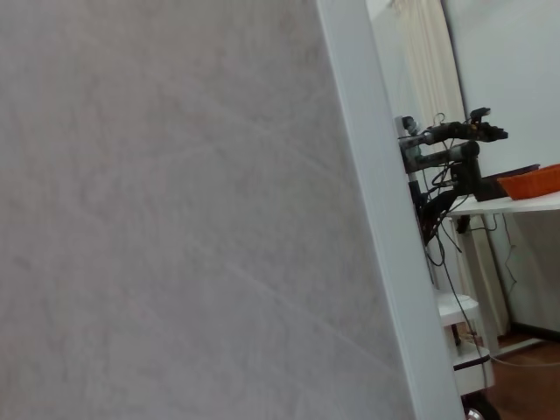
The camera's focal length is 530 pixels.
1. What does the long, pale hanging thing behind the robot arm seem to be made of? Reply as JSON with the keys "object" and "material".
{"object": "curtain", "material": "fabric"}
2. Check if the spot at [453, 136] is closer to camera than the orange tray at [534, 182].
yes
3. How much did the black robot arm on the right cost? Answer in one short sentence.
The photo doesn't show what the robot arm cost, so I can't tell.
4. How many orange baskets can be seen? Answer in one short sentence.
There is one orange basket in view.
